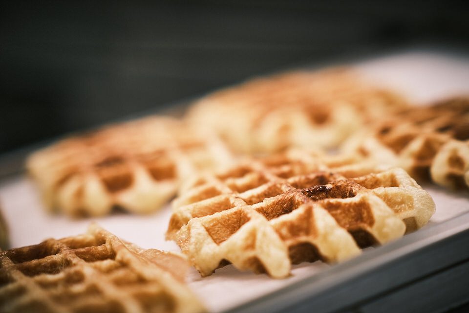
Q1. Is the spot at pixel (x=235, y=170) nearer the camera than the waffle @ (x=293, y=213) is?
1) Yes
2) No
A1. 2

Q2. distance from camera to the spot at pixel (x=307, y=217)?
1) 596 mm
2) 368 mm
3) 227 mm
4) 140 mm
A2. 3

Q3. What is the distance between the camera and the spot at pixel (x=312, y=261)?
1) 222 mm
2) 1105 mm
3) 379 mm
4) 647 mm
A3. 1

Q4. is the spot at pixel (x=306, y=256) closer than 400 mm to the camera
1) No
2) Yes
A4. 2

